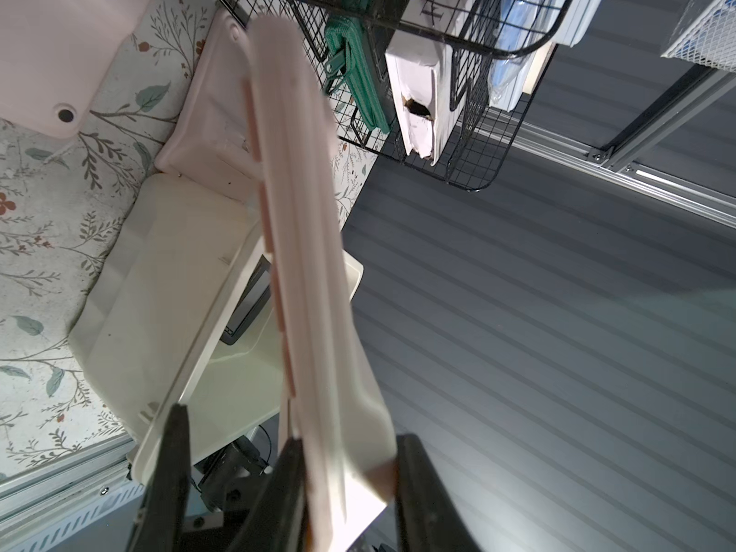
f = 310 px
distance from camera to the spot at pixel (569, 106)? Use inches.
24.0 inches

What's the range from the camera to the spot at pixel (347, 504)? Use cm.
7.7 centimeters

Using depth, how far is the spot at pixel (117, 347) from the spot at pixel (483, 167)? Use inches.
29.3 inches

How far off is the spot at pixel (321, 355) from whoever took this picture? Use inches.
2.7 inches

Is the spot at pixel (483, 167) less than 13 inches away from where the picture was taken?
Nope

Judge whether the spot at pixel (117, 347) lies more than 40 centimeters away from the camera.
Nope

